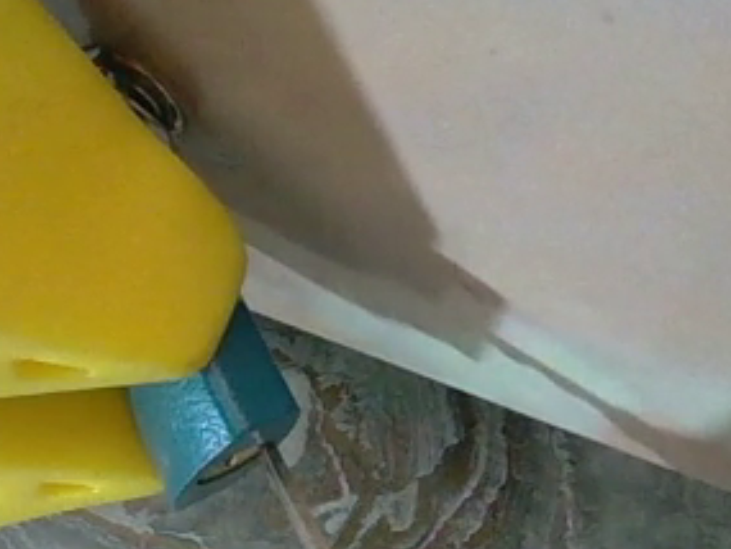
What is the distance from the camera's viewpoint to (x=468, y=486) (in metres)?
0.161

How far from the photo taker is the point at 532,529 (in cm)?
15.1

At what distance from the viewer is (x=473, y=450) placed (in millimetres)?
165

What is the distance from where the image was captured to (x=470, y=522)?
15.7cm

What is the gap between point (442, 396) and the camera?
175mm

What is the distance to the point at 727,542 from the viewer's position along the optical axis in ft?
0.450

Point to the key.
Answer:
(211,424)

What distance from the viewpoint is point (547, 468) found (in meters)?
0.157
